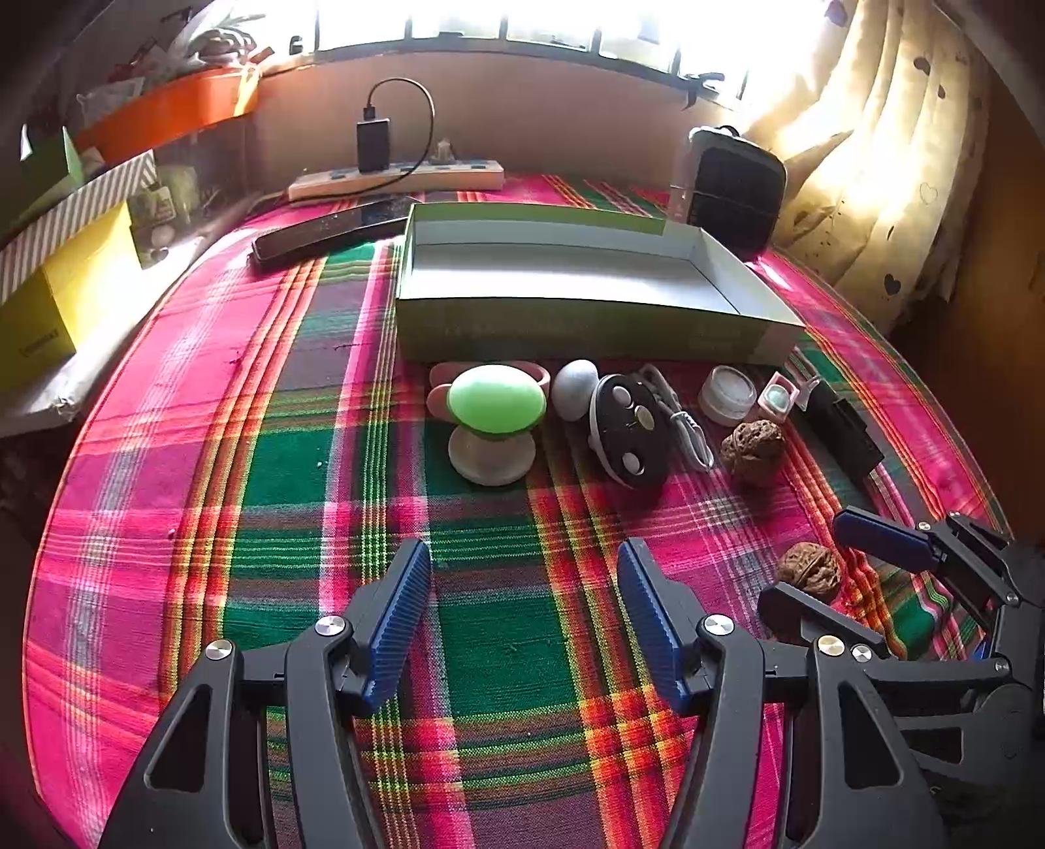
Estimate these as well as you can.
width of the green lid at (491, 399)? Roughly is fine.
3 centimeters.
Need depth of the green lid at (491, 399) from the camera. Roughly is fine.
13 centimeters.
